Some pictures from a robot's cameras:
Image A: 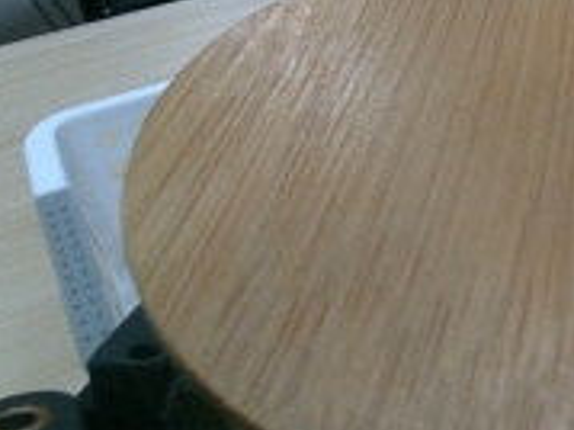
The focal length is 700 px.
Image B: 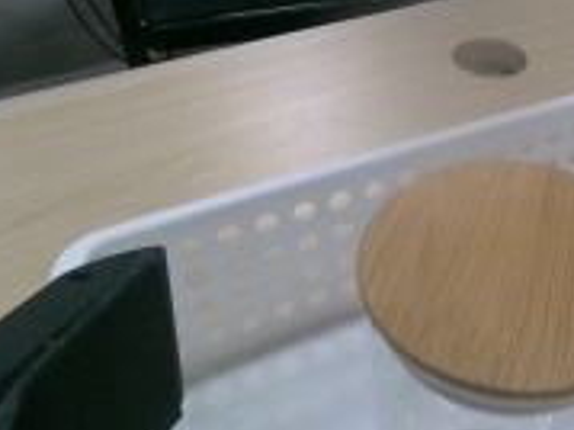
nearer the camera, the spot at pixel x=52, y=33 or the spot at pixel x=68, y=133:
The spot at pixel x=68, y=133
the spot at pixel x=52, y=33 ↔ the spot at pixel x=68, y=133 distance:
154.9 centimeters
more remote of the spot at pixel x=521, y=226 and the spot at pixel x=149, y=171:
The spot at pixel x=149, y=171
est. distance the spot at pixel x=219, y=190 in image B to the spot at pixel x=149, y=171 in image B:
4.2 centimeters
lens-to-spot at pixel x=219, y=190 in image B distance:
37.2 centimeters
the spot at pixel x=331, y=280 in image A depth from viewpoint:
6.6 centimeters
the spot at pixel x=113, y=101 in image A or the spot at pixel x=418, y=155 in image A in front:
The spot at pixel x=418, y=155 in image A
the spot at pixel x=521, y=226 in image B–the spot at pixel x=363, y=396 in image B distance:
13.7 centimeters
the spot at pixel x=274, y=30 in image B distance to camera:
107.8 centimeters
